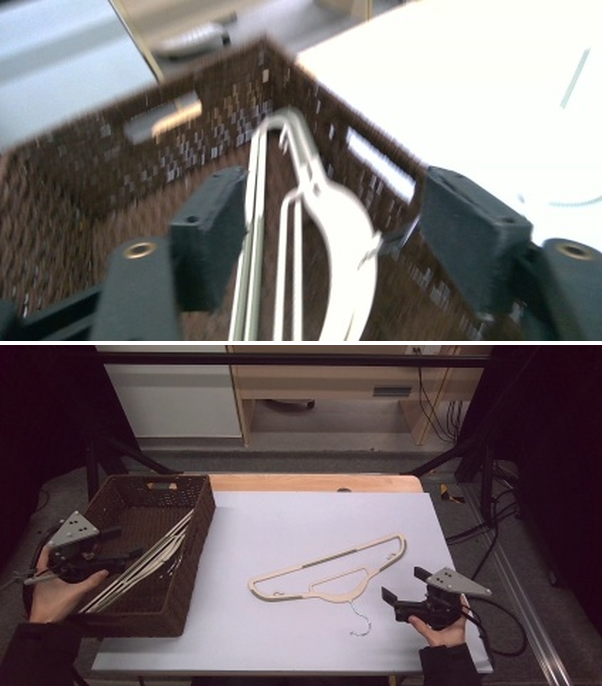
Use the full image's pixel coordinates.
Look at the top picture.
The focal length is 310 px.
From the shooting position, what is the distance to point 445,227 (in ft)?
0.286

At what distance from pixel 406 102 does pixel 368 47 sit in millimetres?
154

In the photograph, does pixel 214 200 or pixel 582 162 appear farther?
pixel 582 162

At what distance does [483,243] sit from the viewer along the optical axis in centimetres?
7.2

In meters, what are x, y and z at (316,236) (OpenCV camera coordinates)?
(0.014, 0.063, 0.294)

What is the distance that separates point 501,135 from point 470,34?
21.8 cm

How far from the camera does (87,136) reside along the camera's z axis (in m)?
0.290

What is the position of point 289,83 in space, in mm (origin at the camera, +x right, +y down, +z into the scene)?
(-11, -87, 307)

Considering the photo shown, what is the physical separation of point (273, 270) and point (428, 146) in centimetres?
21.4

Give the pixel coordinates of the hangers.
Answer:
[341, 219]

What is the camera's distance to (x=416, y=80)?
421mm

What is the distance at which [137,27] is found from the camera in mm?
1204

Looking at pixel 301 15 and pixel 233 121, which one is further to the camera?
pixel 301 15

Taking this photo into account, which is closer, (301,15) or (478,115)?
(478,115)

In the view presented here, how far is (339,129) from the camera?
0.855 ft

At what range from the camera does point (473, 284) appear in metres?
0.076

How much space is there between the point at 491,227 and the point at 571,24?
1.839 ft

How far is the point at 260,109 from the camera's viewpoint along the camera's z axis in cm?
37.5
